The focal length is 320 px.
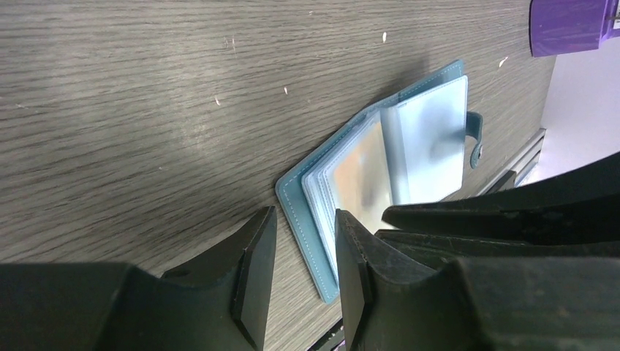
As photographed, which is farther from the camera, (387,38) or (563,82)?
(563,82)

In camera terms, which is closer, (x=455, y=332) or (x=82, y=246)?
(x=455, y=332)

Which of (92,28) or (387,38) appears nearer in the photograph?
(92,28)

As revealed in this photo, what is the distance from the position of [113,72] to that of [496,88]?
0.376m

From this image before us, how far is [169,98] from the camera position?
11.0 cm

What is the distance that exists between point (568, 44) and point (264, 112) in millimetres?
424

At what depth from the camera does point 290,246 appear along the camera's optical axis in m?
0.174

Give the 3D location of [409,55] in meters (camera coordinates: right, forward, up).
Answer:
(0.066, 0.209, 0.081)

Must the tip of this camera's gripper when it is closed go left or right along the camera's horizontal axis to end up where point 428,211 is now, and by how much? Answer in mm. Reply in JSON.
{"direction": "right", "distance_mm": 70}

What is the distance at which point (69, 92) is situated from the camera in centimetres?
9.0

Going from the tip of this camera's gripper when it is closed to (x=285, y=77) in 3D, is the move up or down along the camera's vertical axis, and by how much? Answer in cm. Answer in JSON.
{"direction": "up", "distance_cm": 6.3}

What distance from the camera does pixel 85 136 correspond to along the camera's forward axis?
0.095m

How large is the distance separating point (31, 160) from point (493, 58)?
0.374 m

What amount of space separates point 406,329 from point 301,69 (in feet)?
0.406

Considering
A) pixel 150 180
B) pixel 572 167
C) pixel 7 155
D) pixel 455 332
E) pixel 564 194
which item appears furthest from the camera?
pixel 572 167

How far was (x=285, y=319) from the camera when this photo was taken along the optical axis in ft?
0.618

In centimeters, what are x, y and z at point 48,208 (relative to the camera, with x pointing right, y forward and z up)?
(-7.8, 9.3, -0.9)

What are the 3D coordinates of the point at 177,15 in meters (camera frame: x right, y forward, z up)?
(-0.044, 0.105, 0.054)

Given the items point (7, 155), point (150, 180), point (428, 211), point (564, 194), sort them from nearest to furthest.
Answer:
point (7, 155), point (150, 180), point (564, 194), point (428, 211)

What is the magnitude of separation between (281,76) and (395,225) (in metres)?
0.111

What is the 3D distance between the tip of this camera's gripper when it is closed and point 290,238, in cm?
2.9

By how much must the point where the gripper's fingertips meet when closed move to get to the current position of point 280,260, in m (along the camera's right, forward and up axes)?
(-0.013, 0.022, -0.027)

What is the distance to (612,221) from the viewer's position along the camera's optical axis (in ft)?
0.439

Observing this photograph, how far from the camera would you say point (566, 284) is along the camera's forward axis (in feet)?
0.107

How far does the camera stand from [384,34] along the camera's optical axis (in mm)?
185

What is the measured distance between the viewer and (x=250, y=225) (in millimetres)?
118

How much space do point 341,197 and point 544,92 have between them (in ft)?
1.788
